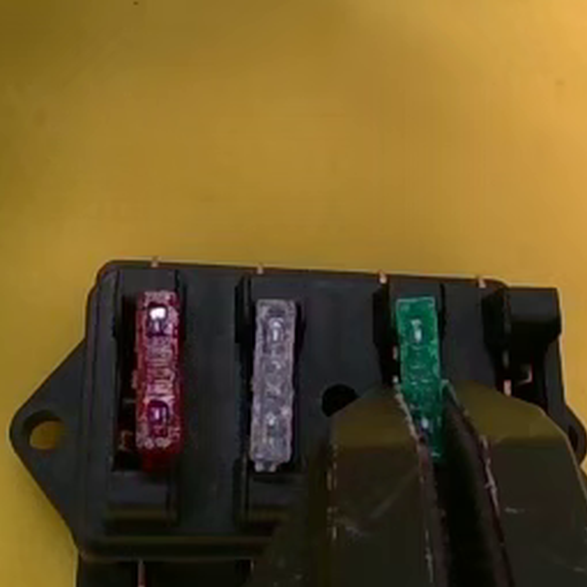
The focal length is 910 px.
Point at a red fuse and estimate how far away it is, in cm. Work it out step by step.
Pixel: (157, 309)
Endpoints: (158, 291), (158, 468)
Size in the image = 468 − 291 = 177 px
Real size ≈ 2.3 cm
Depth = focal length × real size ÷ size in the image = 910 × 2.3 ÷ 177 = 11.8 cm
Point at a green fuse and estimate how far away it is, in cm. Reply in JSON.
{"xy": [420, 360], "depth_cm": 10.9}
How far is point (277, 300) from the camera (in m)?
0.121
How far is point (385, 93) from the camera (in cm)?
15.1
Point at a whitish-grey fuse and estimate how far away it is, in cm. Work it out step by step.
Pixel: (270, 436)
Endpoints: (270, 471), (276, 300)
Size in the image = √((276 − 270)² + (471 − 300)²) = 171 px
Real size ≈ 2.2 cm
Depth = focal length × real size ÷ size in the image = 910 × 2.2 ÷ 171 = 11.7 cm
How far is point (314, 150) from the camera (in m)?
0.144
